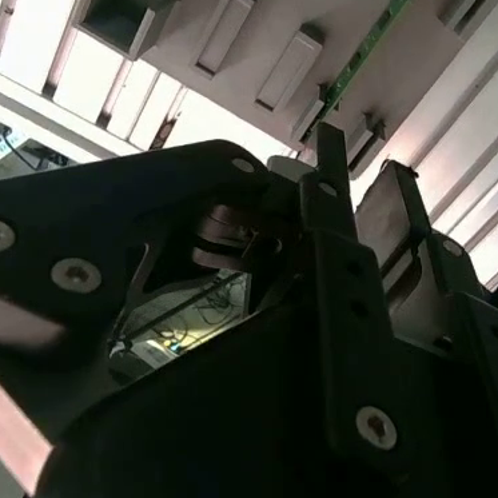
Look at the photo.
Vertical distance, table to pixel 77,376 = 283 millimetres
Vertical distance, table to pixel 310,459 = 291 millimetres
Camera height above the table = 330 millimetres
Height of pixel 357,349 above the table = 276 millimetres
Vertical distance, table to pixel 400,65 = 0 millimetres
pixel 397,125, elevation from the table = 0 millimetres
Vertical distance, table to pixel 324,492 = 295 millimetres
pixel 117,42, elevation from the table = 36 millimetres
